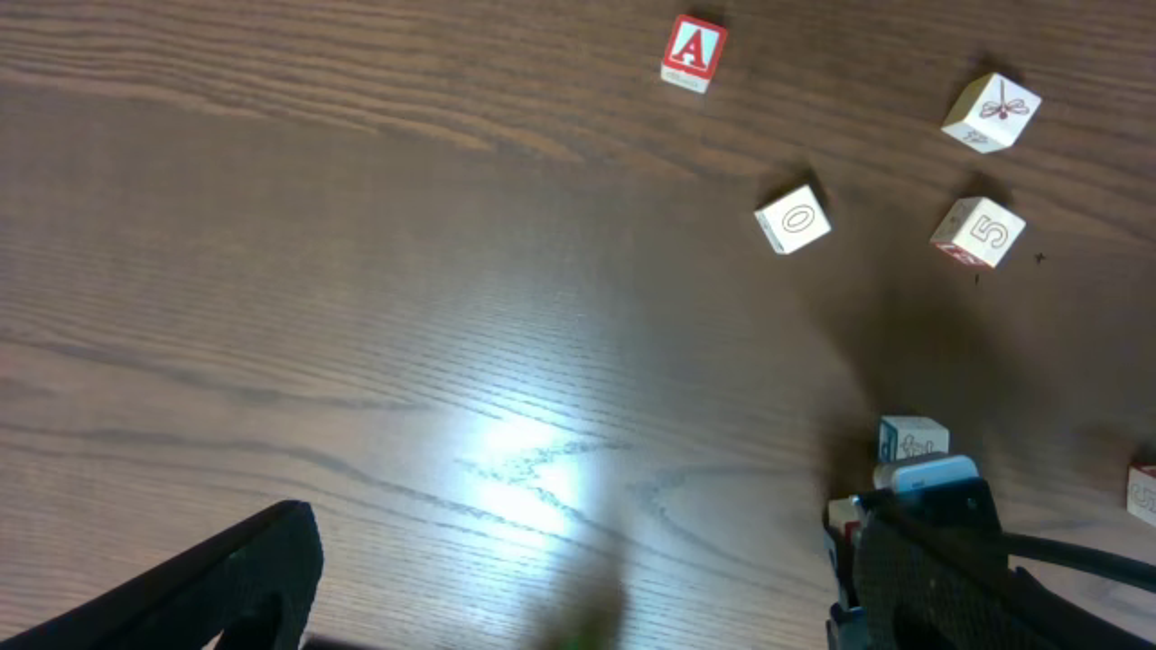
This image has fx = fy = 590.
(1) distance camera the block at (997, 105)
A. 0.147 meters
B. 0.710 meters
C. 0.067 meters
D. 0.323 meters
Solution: D.
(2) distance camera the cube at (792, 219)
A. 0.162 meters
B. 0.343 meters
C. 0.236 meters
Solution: B.
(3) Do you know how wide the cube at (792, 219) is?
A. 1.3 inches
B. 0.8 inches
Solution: A.
